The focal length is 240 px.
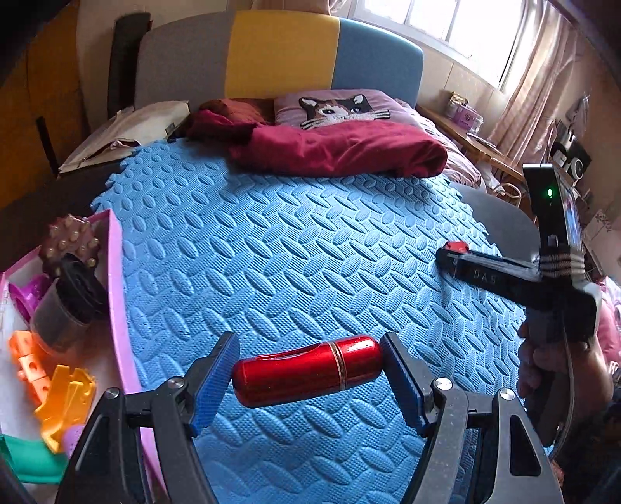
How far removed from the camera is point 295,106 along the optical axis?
59.6 centimetres

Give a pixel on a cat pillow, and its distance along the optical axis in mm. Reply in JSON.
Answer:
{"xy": [334, 109], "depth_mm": 570}

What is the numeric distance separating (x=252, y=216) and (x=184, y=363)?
146mm

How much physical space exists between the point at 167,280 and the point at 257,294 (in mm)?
75

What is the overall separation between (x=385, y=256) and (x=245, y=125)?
0.809 feet

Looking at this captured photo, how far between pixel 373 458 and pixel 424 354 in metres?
0.09

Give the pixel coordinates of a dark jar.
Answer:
[66,306]

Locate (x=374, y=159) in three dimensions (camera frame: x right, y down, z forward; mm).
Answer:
(88, -148, 283)

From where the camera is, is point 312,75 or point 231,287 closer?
point 231,287

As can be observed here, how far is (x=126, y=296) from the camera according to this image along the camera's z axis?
150 millimetres

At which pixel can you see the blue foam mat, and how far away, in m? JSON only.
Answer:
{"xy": [291, 252], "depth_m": 0.204}

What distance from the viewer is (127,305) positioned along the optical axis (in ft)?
0.48

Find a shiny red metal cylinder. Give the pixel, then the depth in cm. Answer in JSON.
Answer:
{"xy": [307, 370], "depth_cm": 9.8}

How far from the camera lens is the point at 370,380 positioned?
4.11 inches

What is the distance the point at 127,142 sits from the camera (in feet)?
1.09

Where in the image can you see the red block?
[457, 245]

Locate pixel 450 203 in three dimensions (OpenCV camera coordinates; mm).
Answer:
(227, -108, 323)

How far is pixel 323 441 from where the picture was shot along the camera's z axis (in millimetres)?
121

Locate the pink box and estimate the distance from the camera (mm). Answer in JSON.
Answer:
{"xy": [117, 302], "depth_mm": 125}

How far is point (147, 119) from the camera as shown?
0.39 meters

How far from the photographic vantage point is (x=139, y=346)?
0.13 meters

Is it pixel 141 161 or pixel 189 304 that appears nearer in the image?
pixel 189 304

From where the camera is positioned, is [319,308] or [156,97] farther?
[156,97]
